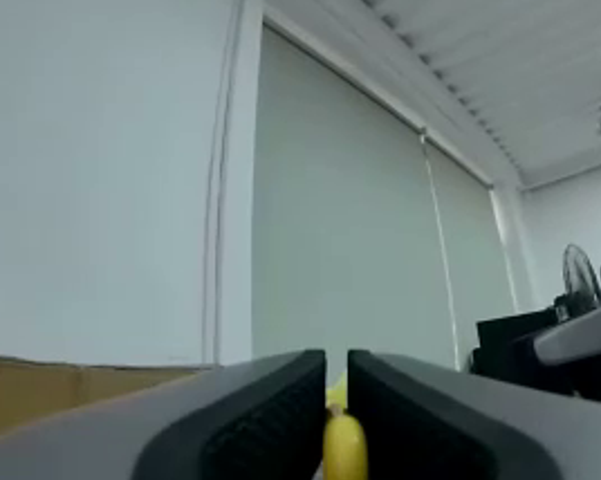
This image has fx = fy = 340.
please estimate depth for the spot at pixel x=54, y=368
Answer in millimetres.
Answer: Roughly 554 mm
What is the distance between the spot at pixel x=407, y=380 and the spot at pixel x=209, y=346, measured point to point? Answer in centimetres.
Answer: Roughly 78.9 cm
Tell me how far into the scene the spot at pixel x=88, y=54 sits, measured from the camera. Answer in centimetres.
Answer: Roughly 71.9 cm
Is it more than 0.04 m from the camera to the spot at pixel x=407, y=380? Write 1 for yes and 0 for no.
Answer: 1
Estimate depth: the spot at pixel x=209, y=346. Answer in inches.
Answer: Roughly 31.8 in
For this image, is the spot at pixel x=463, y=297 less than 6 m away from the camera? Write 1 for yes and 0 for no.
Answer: 1
